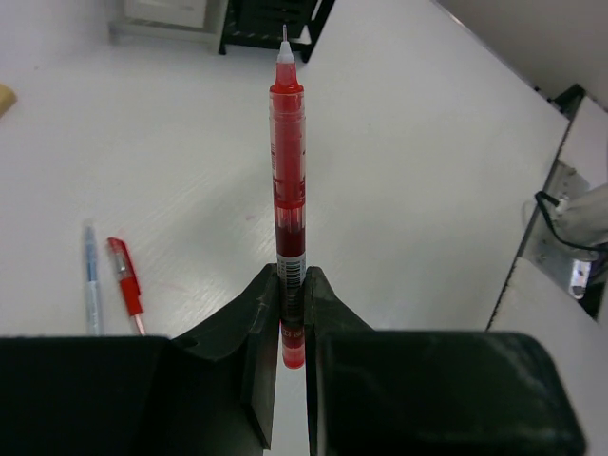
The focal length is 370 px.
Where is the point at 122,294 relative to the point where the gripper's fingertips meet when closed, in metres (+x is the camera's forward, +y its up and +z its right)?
(0.137, -0.031, -0.138)

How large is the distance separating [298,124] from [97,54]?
0.362 meters

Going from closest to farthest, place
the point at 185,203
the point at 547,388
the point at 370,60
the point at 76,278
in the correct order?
the point at 547,388, the point at 76,278, the point at 185,203, the point at 370,60

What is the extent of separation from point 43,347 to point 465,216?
1.515 ft

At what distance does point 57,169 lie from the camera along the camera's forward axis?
0.306 m

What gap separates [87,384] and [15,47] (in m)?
0.431

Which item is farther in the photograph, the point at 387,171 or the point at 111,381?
the point at 387,171

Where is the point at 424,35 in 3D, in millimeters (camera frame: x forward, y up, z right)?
(559, 299, 179)

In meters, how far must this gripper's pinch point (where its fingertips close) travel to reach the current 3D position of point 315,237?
0.215

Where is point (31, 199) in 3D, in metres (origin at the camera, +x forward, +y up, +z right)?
(0.291, 0.026, -0.218)

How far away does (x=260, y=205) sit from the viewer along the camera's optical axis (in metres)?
0.356

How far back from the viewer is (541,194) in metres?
0.482

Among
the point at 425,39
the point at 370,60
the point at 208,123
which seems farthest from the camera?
the point at 425,39

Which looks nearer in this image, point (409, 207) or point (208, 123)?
point (208, 123)

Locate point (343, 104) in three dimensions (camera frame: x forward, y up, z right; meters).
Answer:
(0.445, 0.153, 0.044)

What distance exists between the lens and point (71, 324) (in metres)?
0.268

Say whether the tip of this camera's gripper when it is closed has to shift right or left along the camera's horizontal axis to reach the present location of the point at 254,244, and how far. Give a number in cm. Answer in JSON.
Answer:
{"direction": "left", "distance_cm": 4.2}

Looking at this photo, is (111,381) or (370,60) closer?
(111,381)

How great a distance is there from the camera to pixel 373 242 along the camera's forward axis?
38.4cm

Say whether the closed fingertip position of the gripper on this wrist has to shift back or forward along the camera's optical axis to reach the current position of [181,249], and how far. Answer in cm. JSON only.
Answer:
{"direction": "forward", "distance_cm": 16.6}

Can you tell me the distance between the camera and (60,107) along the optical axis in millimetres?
327

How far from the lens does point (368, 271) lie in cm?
36.9

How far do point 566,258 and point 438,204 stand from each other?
190 mm

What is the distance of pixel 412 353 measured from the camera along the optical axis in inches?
1.31

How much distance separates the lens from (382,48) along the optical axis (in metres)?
0.512

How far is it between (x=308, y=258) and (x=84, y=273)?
0.186m

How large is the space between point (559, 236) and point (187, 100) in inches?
18.66
